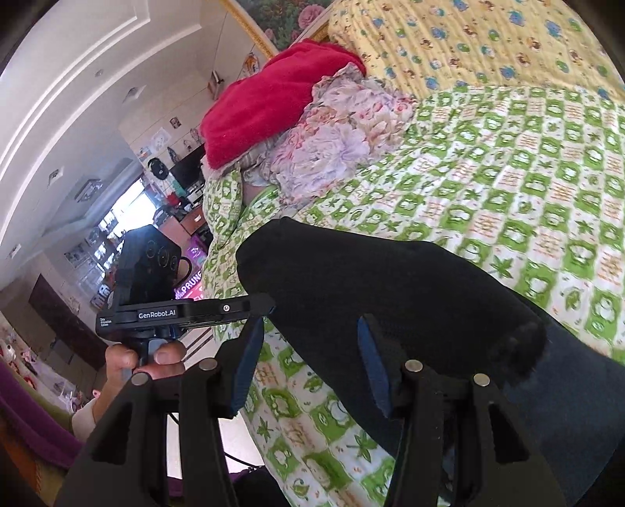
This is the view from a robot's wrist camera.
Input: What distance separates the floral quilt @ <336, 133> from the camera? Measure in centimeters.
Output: I'd estimate 49.8 centimeters.
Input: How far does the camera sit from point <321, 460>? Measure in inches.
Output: Maybe 5.6 inches.
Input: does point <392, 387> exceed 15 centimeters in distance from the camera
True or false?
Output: false
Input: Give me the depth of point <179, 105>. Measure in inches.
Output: 82.5 inches from the camera.
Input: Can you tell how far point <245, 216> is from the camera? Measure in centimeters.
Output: Its depth is about 62.3 centimeters.
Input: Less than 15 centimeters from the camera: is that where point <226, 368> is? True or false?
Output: true
